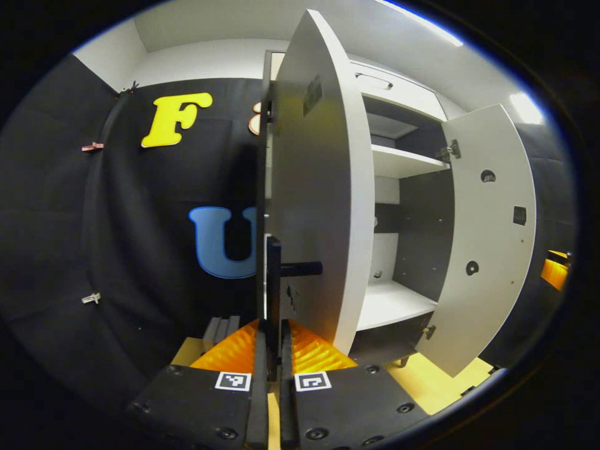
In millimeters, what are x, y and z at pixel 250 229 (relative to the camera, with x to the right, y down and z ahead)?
(-184, 17, 746)

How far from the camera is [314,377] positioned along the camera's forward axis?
6.5 centimetres

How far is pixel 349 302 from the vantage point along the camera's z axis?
4.50 inches

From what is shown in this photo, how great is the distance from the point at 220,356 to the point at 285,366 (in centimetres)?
3.6

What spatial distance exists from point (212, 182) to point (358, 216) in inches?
27.37

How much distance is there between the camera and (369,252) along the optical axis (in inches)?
4.47

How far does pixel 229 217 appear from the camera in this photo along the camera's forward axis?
0.71 m

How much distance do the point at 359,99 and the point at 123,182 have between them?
0.82 metres

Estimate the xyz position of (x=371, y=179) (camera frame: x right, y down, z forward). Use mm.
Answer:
(42, -30, 111)

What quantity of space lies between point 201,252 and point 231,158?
0.42 metres

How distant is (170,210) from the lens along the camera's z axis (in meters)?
0.62

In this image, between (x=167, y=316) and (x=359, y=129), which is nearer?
(x=359, y=129)

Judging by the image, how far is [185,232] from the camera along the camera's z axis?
644 mm

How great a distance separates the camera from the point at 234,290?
715 mm

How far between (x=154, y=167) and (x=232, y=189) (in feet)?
1.09

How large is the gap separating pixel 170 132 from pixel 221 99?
282 mm

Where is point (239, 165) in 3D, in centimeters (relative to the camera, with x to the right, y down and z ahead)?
(-23.1, -26.1, 72.7)

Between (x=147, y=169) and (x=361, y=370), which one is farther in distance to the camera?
(x=147, y=169)

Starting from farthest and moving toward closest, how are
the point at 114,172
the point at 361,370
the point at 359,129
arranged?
the point at 114,172
the point at 359,129
the point at 361,370

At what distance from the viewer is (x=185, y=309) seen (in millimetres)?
626

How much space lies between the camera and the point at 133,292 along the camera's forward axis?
532mm

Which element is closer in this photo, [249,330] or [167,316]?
[249,330]

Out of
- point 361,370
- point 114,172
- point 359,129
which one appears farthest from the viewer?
point 114,172
